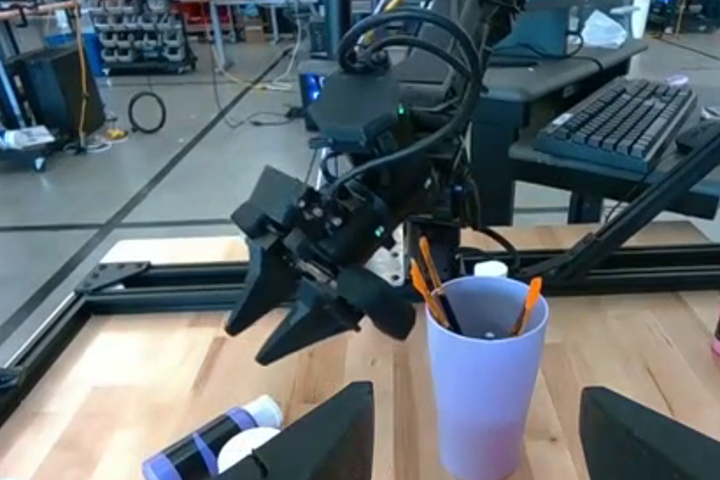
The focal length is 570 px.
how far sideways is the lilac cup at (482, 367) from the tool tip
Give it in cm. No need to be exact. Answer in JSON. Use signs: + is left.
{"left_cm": -2}
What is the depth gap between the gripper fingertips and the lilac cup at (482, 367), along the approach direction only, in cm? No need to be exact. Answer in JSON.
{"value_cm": 21}
